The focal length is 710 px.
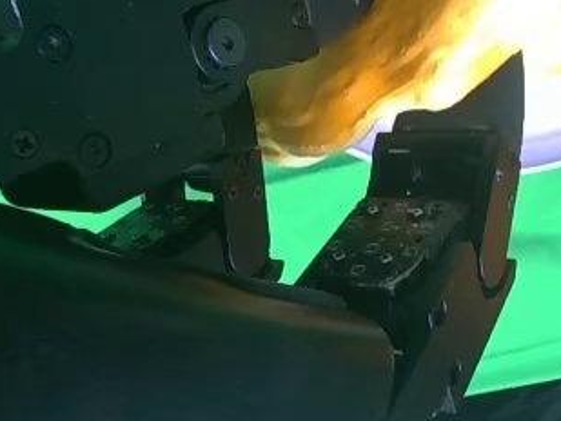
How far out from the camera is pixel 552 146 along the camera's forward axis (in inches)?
11.05

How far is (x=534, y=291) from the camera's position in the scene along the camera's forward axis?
0.383 metres

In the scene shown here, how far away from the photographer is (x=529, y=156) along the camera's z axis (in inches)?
11.21

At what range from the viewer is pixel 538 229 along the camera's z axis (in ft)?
1.119

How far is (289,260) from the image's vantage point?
0.360 m

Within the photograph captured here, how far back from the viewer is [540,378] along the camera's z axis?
0.456 m

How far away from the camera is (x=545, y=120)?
279 millimetres

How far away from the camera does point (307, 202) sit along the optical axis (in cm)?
32.6

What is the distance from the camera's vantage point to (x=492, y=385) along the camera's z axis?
0.469 metres
